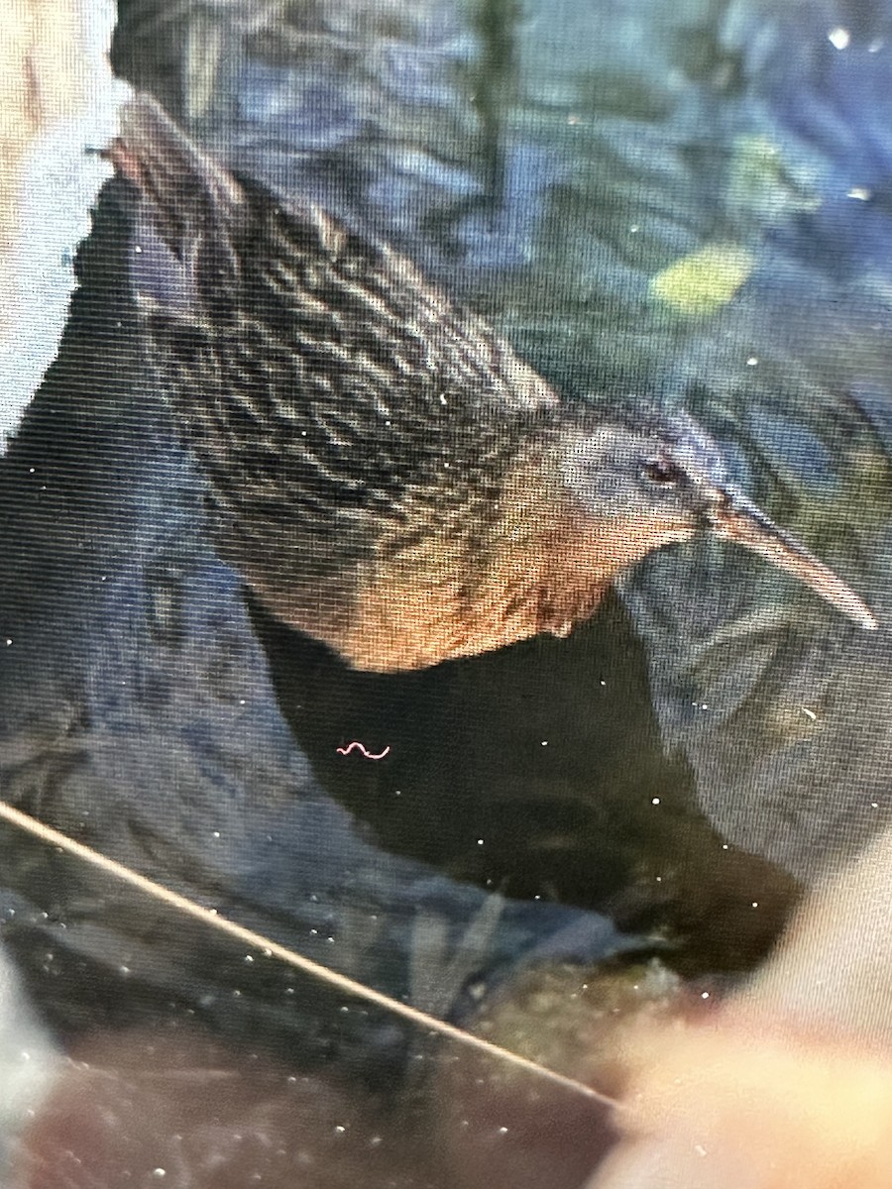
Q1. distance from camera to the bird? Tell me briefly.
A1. The bird lies at roughly 0.248 metres from the camera.

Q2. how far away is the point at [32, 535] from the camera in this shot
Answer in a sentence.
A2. The point at [32, 535] appears at a camera distance of 0.256 metres.

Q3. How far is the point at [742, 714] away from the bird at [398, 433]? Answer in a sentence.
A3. Measured in 3D, the distance from the point at [742, 714] to the bird at [398, 433] is 0.096 metres.

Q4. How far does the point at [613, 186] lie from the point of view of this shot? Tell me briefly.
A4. The point at [613, 186] is at a depth of 0.238 metres.

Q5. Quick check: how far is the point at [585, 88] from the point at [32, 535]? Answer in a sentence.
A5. The actual distance between the point at [585, 88] and the point at [32, 535] is close to 0.149 metres.

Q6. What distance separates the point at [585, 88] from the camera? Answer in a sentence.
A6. The point at [585, 88] lies at roughly 0.235 metres from the camera.

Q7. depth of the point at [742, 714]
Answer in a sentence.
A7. From the lens, the point at [742, 714] is about 0.255 metres away.

